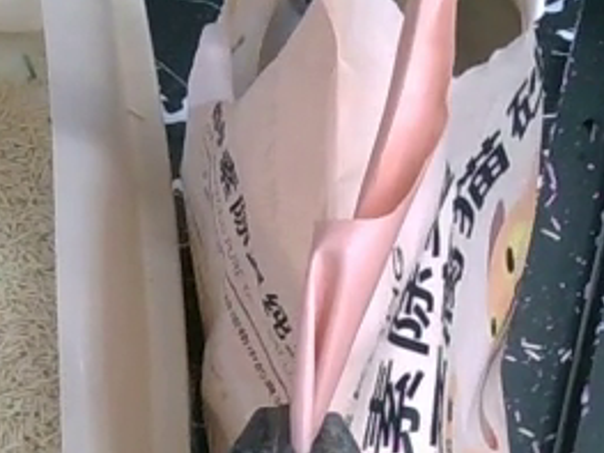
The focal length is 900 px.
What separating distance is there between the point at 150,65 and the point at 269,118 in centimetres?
17.8

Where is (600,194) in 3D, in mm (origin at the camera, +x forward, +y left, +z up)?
(471, -156, 16)

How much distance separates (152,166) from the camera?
337 mm

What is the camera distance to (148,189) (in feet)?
1.087

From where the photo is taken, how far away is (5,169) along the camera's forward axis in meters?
0.409

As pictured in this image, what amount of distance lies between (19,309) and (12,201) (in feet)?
0.164

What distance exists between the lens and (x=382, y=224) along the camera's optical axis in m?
0.137

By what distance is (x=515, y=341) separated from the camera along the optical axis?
0.443 metres

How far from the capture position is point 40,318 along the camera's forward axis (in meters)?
0.390

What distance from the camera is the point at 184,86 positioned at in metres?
0.441

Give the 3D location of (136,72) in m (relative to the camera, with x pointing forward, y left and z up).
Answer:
(0.343, 0.062, 0.057)

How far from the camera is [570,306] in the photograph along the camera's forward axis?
0.451 m

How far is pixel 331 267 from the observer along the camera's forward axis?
0.132 meters

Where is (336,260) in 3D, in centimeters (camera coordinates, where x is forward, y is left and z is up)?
(13.2, -0.5, -0.5)
